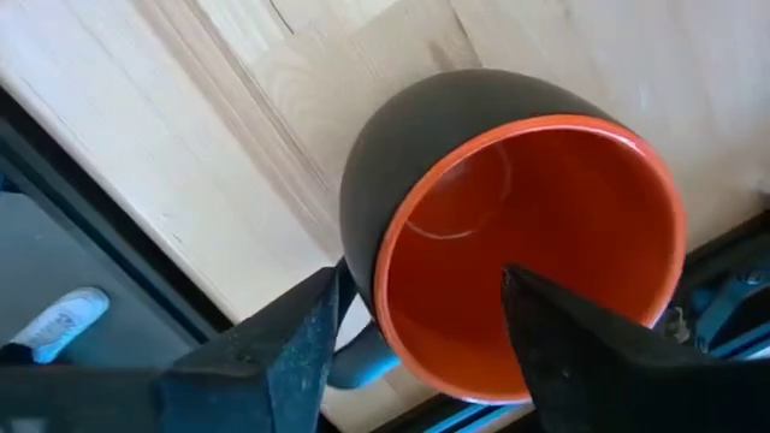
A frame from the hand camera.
Question: How do I reposition the tool tip sideways and up or down so it's aimed at the orange-red-lined mug, in mm? No need to be exact.
Answer: 45 mm right and 7 mm up, then it's aligned.

Question: From this vantage point, how far off is the orange-red-lined mug, in mm? No need to be exact.
Answer: Close to 190 mm.

